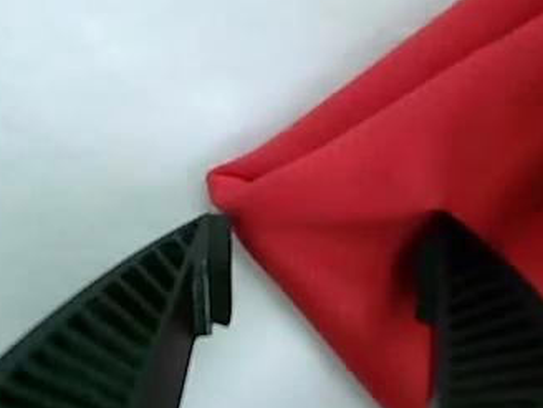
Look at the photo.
Which is farther away in this picture, the point at (22,242) or the point at (487,15)?
the point at (22,242)

Which is farther away in this picture, the point at (115,354) or the point at (159,226)?
the point at (159,226)

the depth at the point at (535,244)? Roughly is fine. Write numbers in words.
fourteen centimetres

Compute the depth of the point at (462,113) in camera coordinates. Roughly is fine. Write numbers in words.
twelve centimetres

Compute the depth of the point at (156,123) in camera coordinates. Roughly is fine. Write numbers in words.
fourteen centimetres

distance the point at (156,123) and the point at (535,244)
Roughly is fine. Write numbers in words.
seven centimetres

Measure the straight-line distance from the point at (462,113) to the point at (159,226). Roughly is fine. Write numbers in words.
six centimetres

